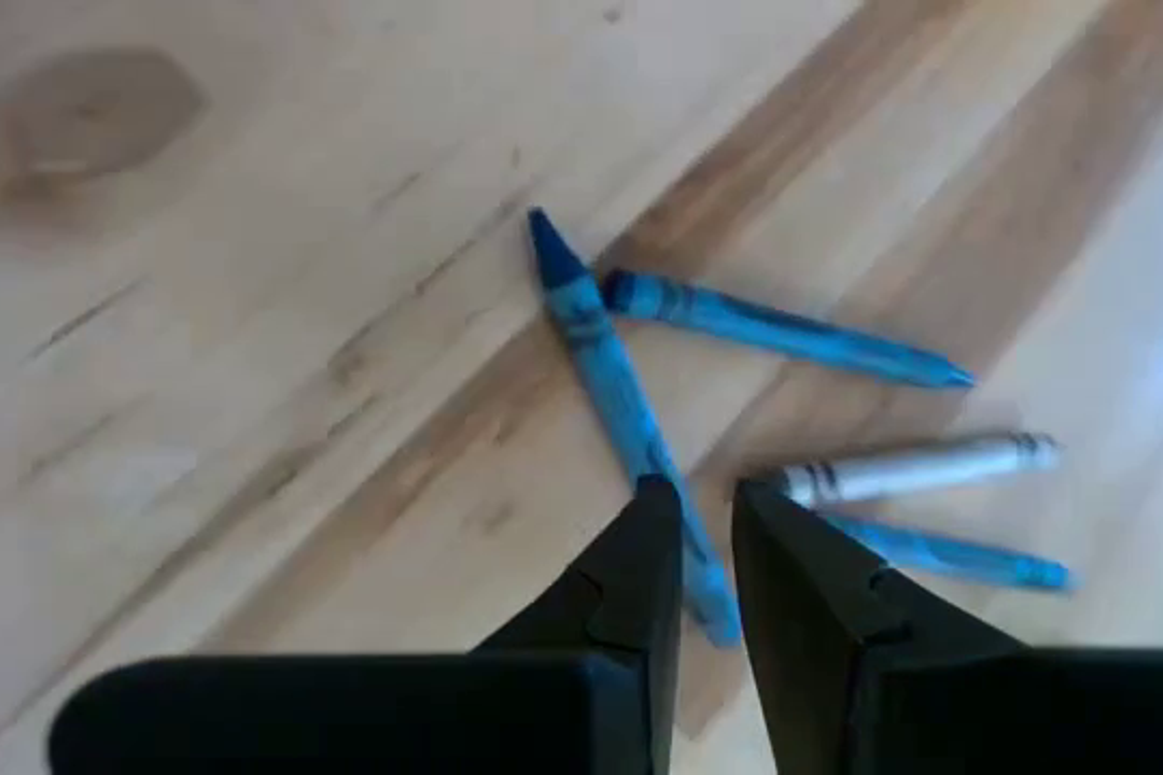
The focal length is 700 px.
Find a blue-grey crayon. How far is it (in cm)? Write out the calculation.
Position in the image: (606, 373)
Endpoints: (532, 212), (734, 643)
Span in the image = √((734 − 532)² + (643 − 212)²) = 476 px
True span ≈ 9.7 cm
Distance from the camera = focal length × true span ÷ span in the image = 700 × 9.7 ÷ 476 = 14.3 cm
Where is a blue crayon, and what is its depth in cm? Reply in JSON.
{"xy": [985, 562], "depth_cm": 17.2}
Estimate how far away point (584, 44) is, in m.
0.128
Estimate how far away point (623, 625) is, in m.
0.062
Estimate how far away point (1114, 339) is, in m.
0.192
